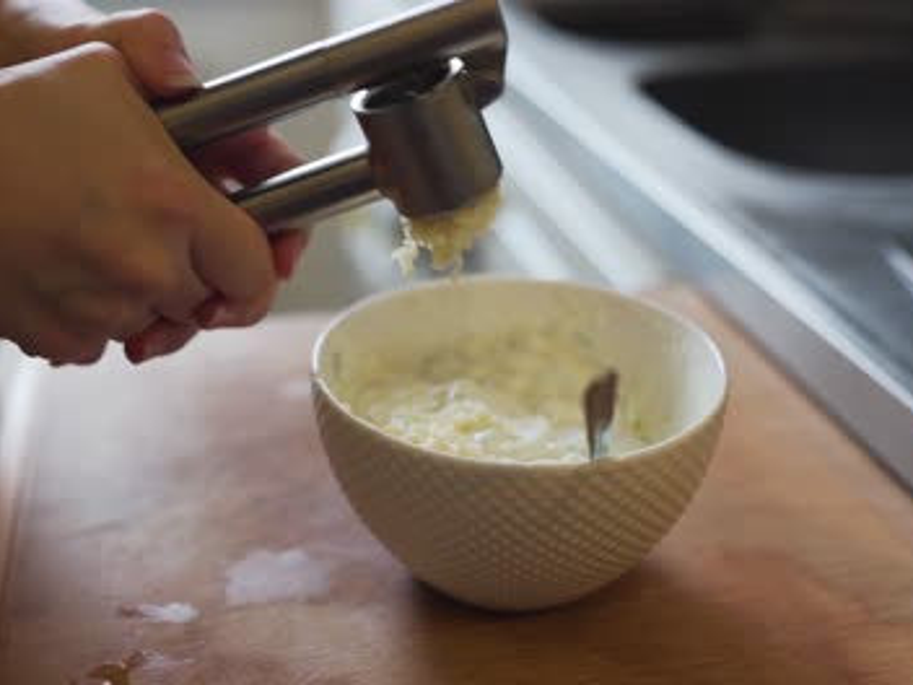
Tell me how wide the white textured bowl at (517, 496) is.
Best guess: 141 mm.
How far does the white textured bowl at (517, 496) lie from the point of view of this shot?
The camera is 649 mm from the white textured bowl at (517, 496).
